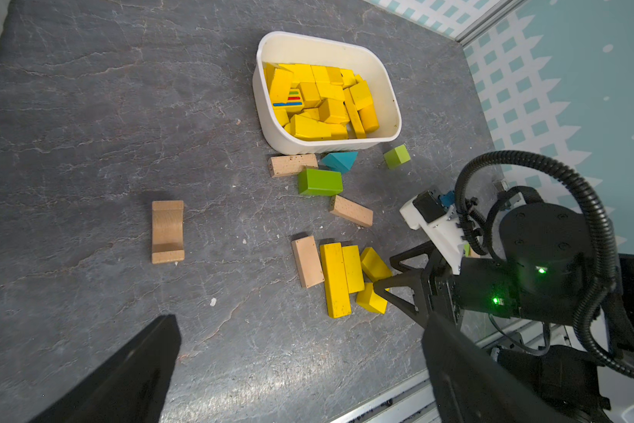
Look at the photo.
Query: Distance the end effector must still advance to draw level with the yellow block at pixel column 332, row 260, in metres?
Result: 0.213m
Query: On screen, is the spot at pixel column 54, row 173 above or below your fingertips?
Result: above
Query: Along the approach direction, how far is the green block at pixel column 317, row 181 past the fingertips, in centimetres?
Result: 26.5cm
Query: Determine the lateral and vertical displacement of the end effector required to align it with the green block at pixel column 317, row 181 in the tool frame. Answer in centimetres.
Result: 2.6cm to the right, then 7.2cm down
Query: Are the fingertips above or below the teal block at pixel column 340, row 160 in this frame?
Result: below
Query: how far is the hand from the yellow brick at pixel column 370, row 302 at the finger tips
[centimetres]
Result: 29.2cm
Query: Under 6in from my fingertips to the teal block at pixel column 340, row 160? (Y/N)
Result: N
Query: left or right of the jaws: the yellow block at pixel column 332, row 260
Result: right
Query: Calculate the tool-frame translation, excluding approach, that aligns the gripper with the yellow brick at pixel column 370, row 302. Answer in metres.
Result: 0.099m to the right, then 0.204m down
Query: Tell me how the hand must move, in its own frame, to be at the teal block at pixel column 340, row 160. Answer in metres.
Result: 0.064m to the right, then 0.059m down, then 0.307m forward
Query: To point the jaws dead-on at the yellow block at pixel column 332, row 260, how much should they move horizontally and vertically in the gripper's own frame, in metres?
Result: 0.047m to the right, then 0.160m down
